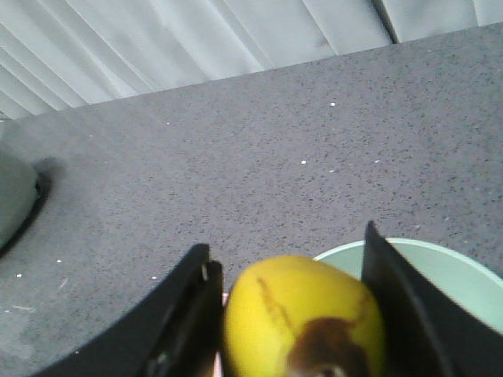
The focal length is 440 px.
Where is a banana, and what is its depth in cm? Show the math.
Pixel: (300, 319)
Edge pixels: (224, 316), (380, 316)
Size in the image = 380 − 224 = 156 px
Actual size ≈ 2.7 cm
Distance = focal length × actual size / size in the image = 440 × 2.7 / 156 = 7.6 cm
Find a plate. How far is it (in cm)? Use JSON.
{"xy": [467, 282], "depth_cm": 25.9}
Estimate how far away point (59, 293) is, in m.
0.606
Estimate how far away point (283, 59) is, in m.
0.681
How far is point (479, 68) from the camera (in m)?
0.477
